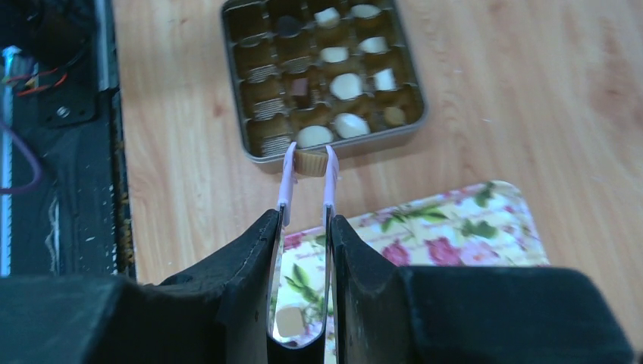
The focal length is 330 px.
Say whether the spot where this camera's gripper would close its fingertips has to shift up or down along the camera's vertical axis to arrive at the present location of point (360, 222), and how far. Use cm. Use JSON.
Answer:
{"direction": "down", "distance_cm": 2.6}

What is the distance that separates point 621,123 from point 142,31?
0.565 meters

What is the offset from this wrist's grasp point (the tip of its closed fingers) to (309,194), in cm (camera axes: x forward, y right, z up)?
(20.5, -0.3, 0.2)

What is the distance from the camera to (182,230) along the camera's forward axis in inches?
14.01

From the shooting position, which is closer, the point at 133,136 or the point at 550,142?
the point at 550,142

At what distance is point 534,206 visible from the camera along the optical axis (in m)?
0.337

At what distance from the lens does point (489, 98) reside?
1.186 feet

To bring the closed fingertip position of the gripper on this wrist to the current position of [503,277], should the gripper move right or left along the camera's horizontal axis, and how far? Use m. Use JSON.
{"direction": "right", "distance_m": 0.025}

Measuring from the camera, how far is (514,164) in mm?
346

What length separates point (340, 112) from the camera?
34.5 centimetres

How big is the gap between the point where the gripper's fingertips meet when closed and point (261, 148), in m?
0.201

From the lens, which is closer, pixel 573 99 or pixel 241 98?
pixel 241 98

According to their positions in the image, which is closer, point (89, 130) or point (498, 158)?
point (498, 158)

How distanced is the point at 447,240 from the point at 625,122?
0.234 metres

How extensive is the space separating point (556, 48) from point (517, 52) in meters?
0.044

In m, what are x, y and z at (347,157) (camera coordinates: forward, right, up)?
(0.355, 0.032, 0.025)

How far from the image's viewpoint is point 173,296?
48mm

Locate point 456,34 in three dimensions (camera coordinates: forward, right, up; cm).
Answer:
(37.8, 16.2, 17.0)

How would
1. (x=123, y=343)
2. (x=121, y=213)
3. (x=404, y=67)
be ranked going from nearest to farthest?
(x=123, y=343) → (x=404, y=67) → (x=121, y=213)

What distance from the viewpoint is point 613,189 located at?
0.335m

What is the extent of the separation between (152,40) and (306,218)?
29.4 cm

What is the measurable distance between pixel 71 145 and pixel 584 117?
1.912 ft

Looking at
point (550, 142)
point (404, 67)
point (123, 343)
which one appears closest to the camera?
point (123, 343)

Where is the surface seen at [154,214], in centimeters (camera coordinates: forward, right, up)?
(36.1, -18.3, -3.9)

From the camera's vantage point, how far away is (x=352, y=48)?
0.357 metres

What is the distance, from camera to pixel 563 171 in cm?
34.2

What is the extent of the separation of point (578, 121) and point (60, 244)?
58.6 cm
